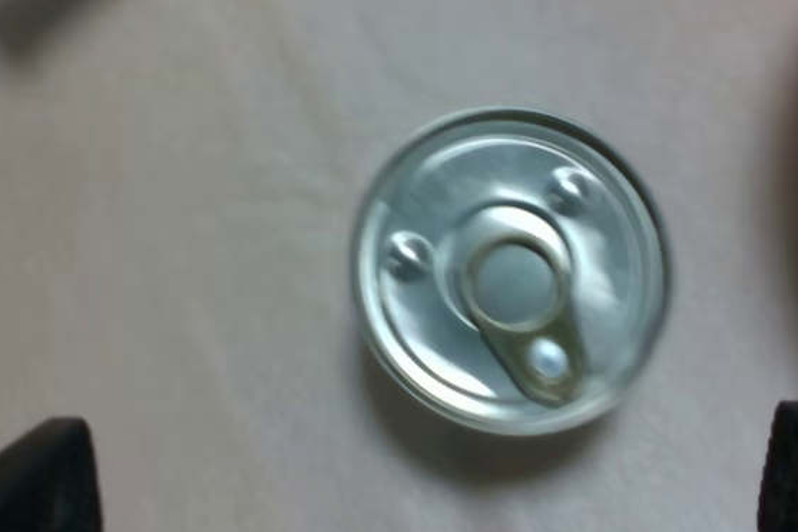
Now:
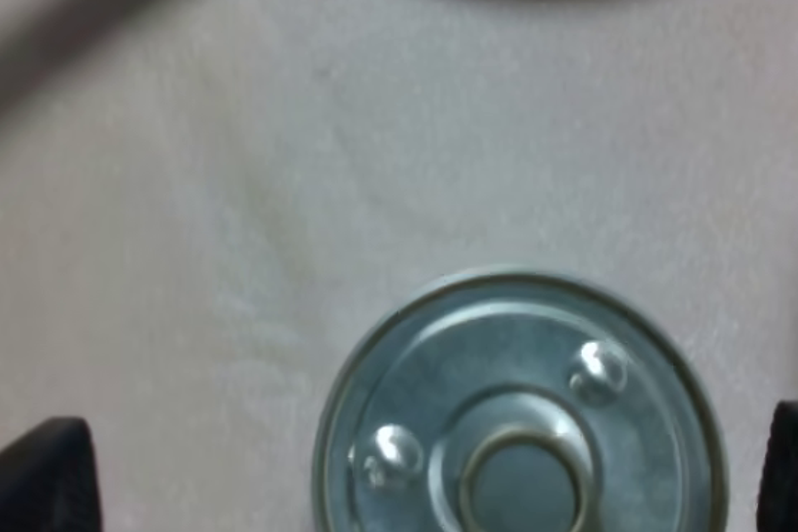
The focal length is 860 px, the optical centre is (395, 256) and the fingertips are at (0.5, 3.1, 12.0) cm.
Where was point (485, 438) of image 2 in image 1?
[481, 240]
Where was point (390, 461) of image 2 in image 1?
[407, 257]
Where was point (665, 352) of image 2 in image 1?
[626, 175]
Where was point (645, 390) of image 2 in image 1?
[609, 203]
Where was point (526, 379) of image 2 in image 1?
[514, 195]
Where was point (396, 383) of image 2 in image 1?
[410, 199]
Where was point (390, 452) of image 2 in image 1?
[407, 251]
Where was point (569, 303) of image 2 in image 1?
[549, 135]
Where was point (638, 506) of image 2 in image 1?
[603, 291]
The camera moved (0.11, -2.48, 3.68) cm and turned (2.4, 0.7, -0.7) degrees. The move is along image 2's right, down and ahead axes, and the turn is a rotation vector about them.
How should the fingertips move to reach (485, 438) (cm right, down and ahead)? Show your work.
In image 1: (481, 240)
Lens distortion: small
With the camera's turn undone = (481, 240) rotated by (-2.4, -0.7, 0.7) degrees = (470, 277)
Shift in y = 277 - 438 = -161 px
Pixels from centre = 277 - 256 = 21 px
Depth = (focal length · move down - pixels from centre · move ahead) / shift = (860 · (-2.48) - 21 · 3.68) / (-161) = (-2132.8 - 77.28) / (-161) = -2210.08 / (-161) = 13.7 cm
Right of the camera = (x - centre x) · depth / focal length = (485 - 395) · 13.7 / 860 = 1.4 cm
Down from the camera = (y - centre y) · depth / focal length = (438 - 256) · 13.7 / 860 = 2.9 cm
From the fingertips = (right, down, depth) - fingertips = (1.4, 2.9, 13.7) - (0.5, 3.1, 12.0) = (0.9, -0.2, 1.7) cm
Between the fingers? no
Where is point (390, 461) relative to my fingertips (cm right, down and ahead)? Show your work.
In image 1: (407, 257)
Lens distortion: small
With the camera's turn undone = (407, 257) rotated by (-2.4, -0.7, 0.7) degrees = (396, 293)
Shift in y = 293 - 461 = -168 px
Pixels from centre = 293 - 256 = 37 px
Depth = (focal length · move down - pixels from centre · move ahead) / shift = (860 · (-2.48) - 37 · 3.68) / (-168) = (-2132.8 - 136.16) / (-168) = -2268.96 / (-168) = 13.5 cm
Right of the camera = (x - centre x) · depth / focal length = (390 - 395) · 13.5 / 860 = -0.1 cm
Down from the camera = (y - centre y) · depth / focal length = (461 - 256) · 13.5 / 860 = 3.2 cm
From the fingertips = (right, down, depth) - fingertips = (-0.1, 3.2, 13.5) - (0.5, 3.1, 12.0) = (-0.6, 0.1, 1.5) cm
Between the fingers? maybe
